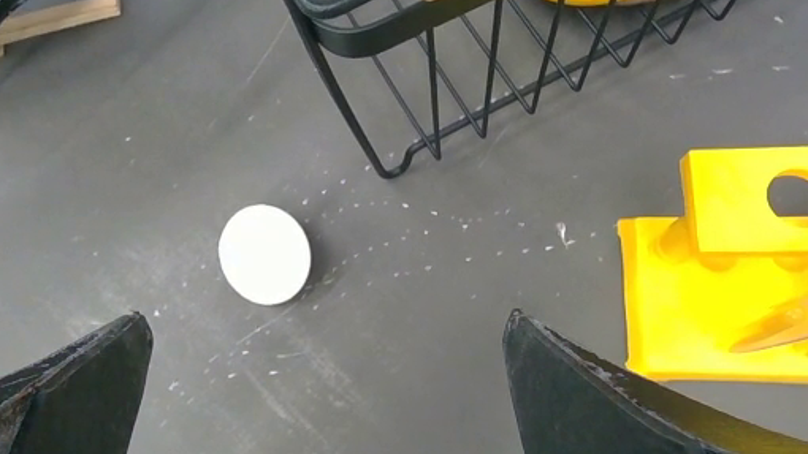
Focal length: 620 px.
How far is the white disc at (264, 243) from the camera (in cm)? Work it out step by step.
Actual size ≈ 5.2 cm
Endpoints: (264, 204), (264, 304)
Size in pixels = 304 - 204 = 100 px
Depth = focal length * actual size / size in pixels = 620 * 5.2 / 100 = 32.2 cm
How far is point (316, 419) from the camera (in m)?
0.313
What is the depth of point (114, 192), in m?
0.369
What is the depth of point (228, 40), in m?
0.383
